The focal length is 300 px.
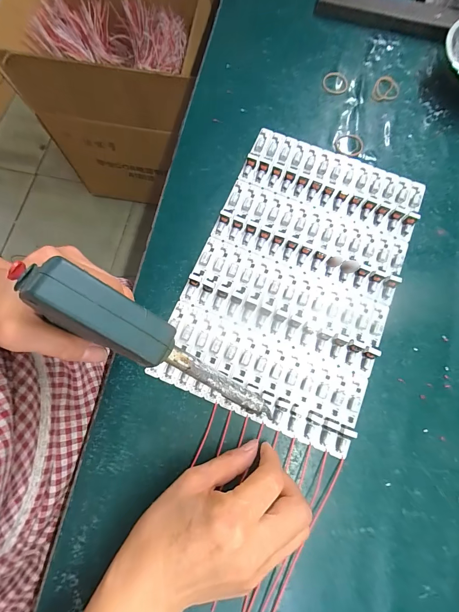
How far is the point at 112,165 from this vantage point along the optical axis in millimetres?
944

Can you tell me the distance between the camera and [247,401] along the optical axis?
0.211 metres

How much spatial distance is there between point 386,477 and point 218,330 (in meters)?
0.196

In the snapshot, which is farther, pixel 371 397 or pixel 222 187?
pixel 222 187

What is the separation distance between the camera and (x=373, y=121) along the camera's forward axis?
35.6 centimetres

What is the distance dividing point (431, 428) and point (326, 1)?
531mm

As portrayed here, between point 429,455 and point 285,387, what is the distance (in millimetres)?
138

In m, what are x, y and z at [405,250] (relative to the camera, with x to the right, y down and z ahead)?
(0.184, -0.057, 0.312)

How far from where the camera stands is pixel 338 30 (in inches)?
15.84

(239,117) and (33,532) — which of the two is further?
(239,117)

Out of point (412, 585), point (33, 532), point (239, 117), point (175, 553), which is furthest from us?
point (239, 117)

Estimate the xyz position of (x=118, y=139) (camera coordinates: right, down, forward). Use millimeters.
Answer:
(-305, -459, 828)

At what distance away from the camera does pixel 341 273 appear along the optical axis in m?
0.302

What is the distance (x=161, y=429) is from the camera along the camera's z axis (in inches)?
10.47

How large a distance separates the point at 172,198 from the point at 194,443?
0.249 meters

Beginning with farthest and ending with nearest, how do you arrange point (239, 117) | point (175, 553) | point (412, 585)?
point (239, 117) > point (412, 585) > point (175, 553)

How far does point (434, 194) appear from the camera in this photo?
0.330 meters

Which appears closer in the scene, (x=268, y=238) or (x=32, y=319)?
(x=32, y=319)

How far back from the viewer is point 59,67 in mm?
643

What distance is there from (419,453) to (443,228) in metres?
0.228

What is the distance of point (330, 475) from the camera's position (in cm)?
26.0

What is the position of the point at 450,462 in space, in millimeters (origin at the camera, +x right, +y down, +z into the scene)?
(194, 138, 264)

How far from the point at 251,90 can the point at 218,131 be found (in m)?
0.074
